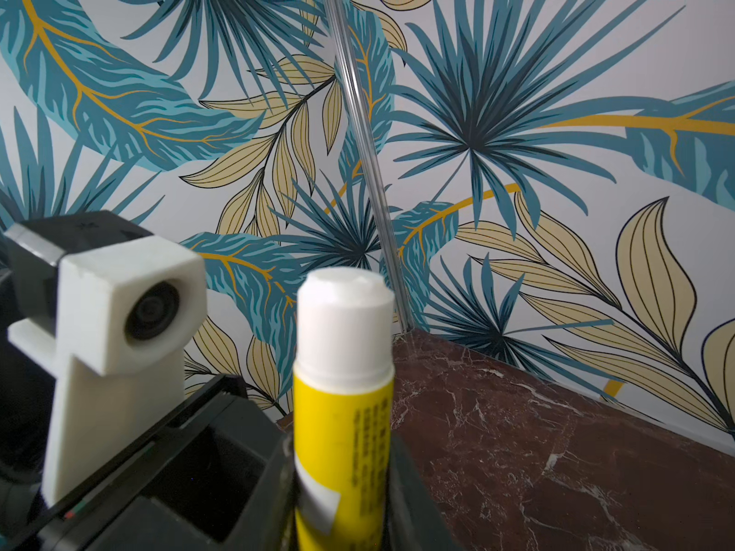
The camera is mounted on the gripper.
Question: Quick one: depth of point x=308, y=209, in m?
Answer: 0.782 m

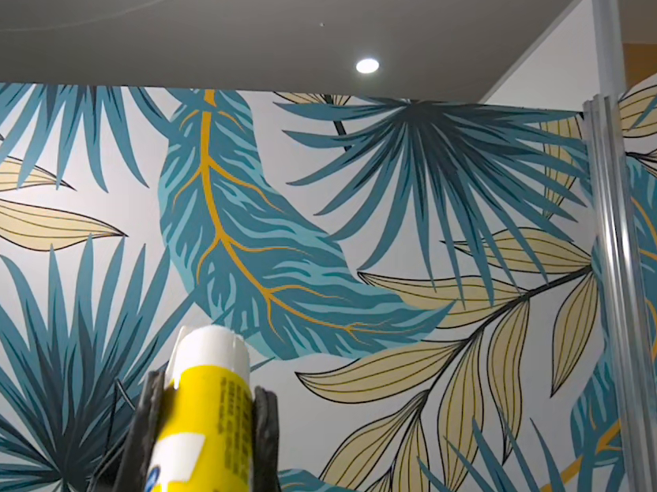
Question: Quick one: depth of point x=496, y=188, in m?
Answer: 0.800 m

